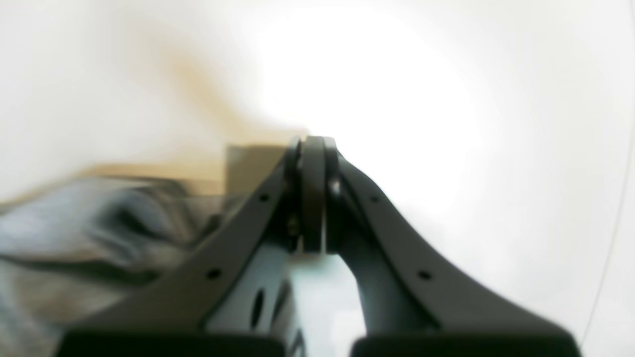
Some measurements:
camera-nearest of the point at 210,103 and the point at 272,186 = The point at 272,186
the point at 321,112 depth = 12.2 cm
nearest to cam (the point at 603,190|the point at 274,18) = The point at 274,18
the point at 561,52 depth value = 12.4 cm
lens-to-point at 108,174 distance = 12.1 cm
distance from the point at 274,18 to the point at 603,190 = 18.6 cm
